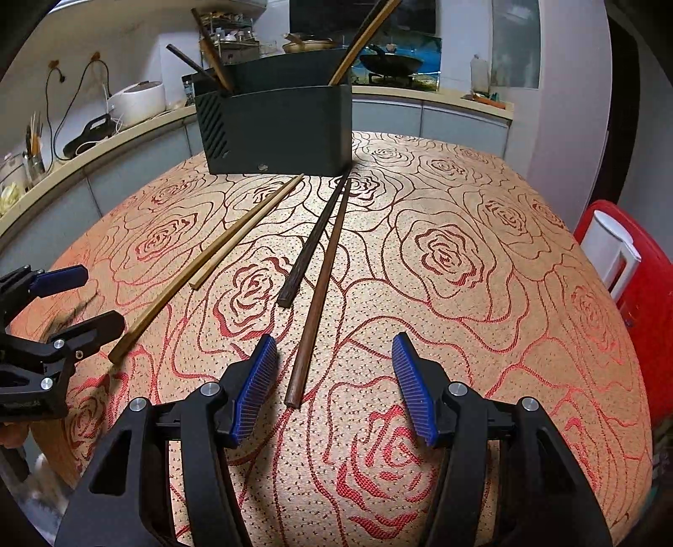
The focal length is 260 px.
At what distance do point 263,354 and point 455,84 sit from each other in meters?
1.70

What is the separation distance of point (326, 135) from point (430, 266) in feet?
0.63

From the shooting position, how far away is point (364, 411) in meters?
0.10

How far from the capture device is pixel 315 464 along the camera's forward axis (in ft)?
0.28

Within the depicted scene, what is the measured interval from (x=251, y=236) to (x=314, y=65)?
230mm

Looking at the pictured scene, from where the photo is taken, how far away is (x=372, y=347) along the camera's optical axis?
128 mm

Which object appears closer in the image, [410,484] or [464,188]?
[410,484]

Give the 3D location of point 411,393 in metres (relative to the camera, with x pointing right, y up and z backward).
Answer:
(0.029, -0.045, -0.088)

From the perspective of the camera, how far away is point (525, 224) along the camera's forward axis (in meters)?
0.23

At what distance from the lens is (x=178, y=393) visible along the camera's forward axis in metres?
0.10

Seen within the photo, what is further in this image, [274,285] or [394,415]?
[274,285]

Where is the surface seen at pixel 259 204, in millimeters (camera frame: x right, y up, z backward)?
(-75, 72, -245)

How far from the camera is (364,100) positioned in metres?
0.90

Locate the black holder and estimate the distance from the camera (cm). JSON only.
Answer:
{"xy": [278, 126], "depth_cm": 26.7}

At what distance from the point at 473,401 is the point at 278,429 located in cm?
7.9

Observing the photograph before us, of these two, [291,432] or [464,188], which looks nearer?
[291,432]

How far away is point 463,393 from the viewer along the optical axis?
0.07 meters

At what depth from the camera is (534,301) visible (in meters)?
0.14
